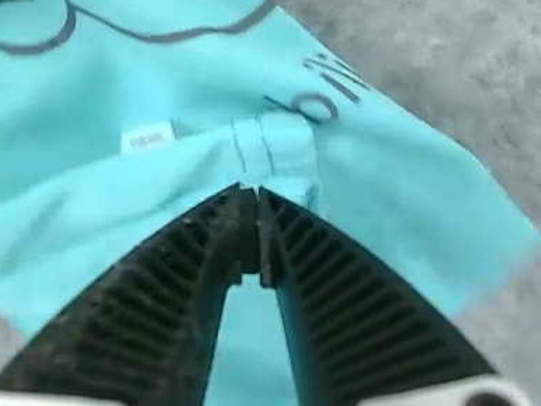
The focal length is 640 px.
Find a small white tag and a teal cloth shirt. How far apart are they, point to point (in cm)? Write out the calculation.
Small white tag: at (156, 135), depth ≈ 16.3 cm
Teal cloth shirt: at (87, 72), depth ≈ 15.9 cm
Gap in the image plane ≈ 2.3 cm
Depth gap = 16.3 - 15.9 = 0.4 cm
Straight-line distance = sqrt(gap in the image plane^2 + depth gap^2) = sqrt(2.3^2 + 0.4^2) = 2.3 cm
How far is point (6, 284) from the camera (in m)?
0.160
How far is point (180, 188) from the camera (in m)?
0.162
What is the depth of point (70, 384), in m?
0.081
